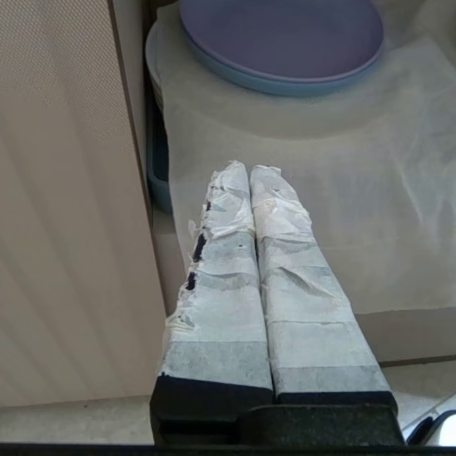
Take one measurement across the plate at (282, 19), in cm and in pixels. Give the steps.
True span ≈ 19.3 cm
Edge pixels: (180, 6), (383, 33)
Span in the image = sqrt((383 - 180)^2 + (33 - 6)^2) = 205 px
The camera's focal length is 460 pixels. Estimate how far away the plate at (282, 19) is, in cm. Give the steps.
Depth = focal length * true span / span in the image = 460 * 19.3 / 205 = 43.3 cm
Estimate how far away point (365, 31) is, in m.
0.439
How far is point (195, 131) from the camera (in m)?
0.354
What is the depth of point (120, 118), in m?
0.250
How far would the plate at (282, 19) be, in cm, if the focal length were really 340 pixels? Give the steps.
Depth = focal length * true span / span in the image = 340 * 19.3 / 205 = 32.0 cm
